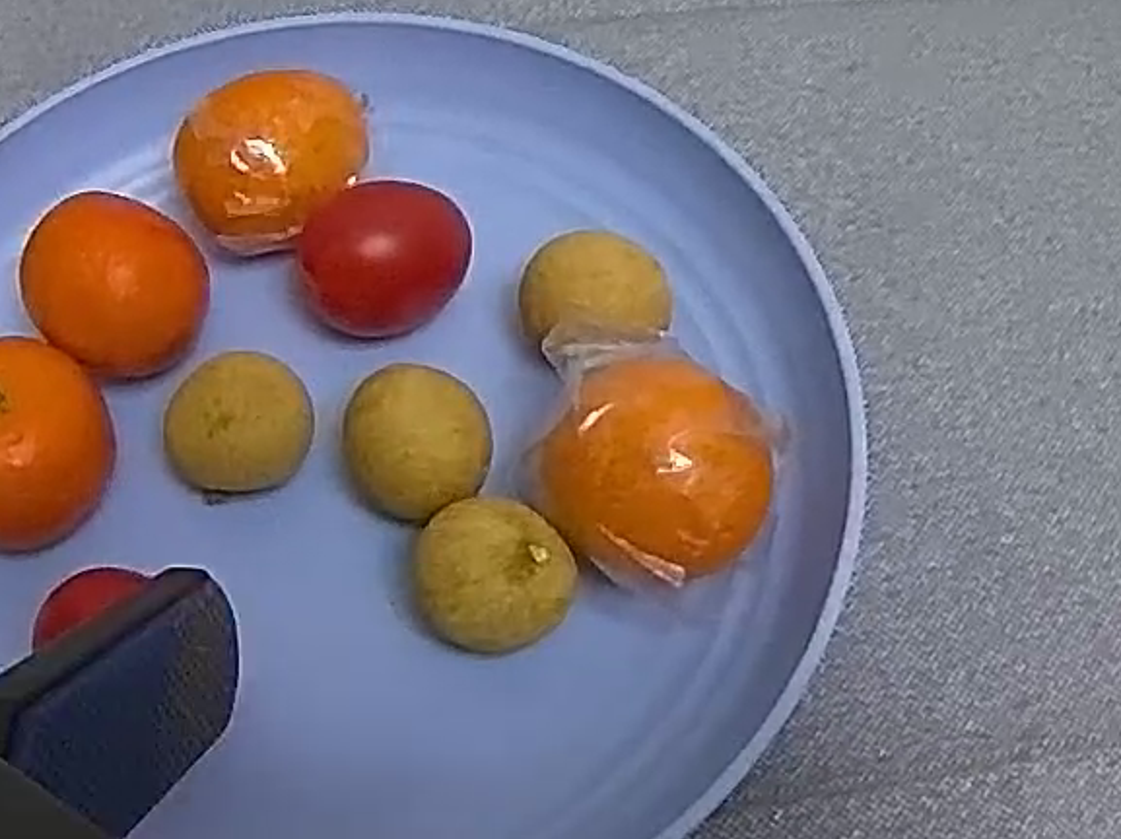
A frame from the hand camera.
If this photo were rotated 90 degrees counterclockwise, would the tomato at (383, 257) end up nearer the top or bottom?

bottom

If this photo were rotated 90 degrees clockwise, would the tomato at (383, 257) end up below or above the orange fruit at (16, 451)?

below

